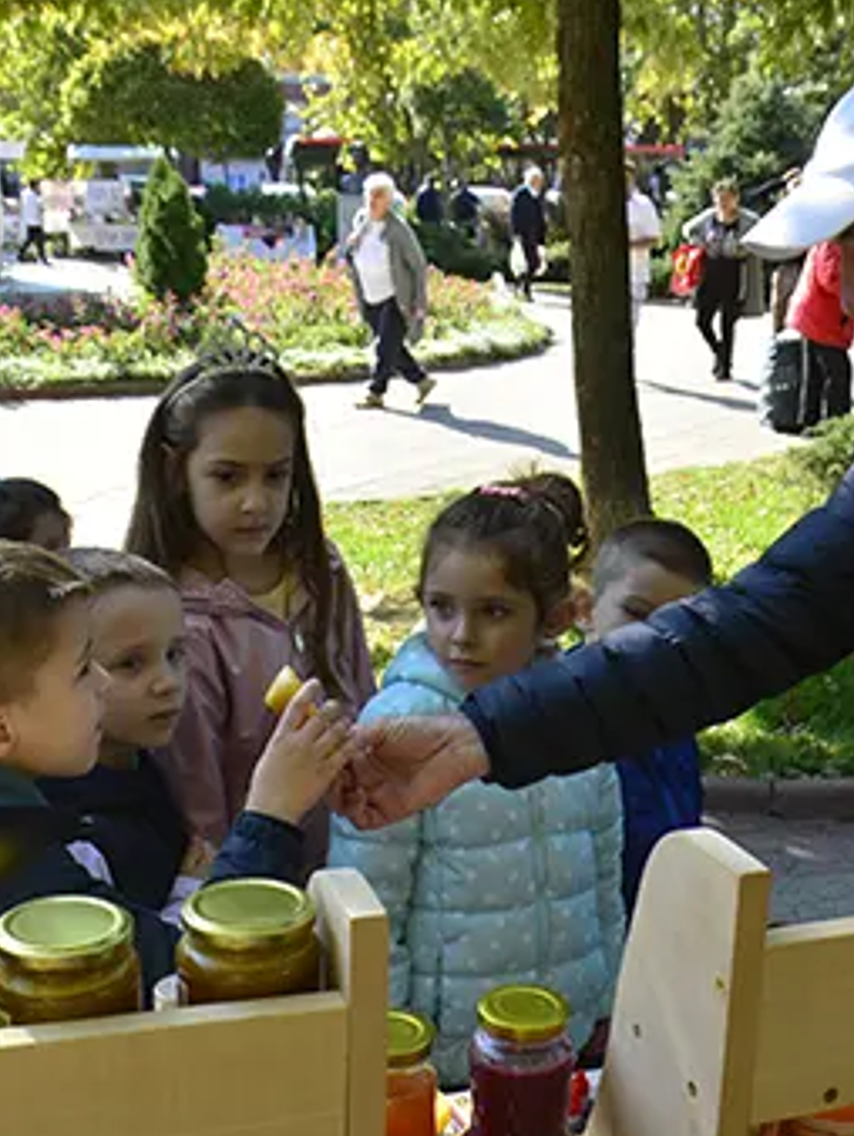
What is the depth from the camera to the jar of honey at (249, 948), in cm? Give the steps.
Opposite edges: (176, 945), (321, 945)
Actual size across the view ~ 10.2 cm
Size in the image = 321 - 176 = 145 px
Focal length ~ 1550 px
Depth = focal length * actual size / size in the image = 1550 * 10.2 / 145 = 109.0 cm
